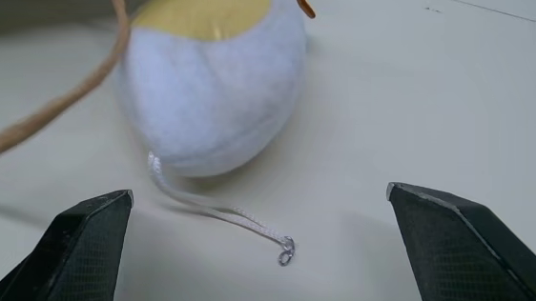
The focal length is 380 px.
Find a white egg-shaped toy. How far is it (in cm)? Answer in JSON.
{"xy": [212, 64], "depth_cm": 10.8}
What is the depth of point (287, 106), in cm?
11.8
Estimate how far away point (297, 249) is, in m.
0.116
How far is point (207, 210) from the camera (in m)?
0.119
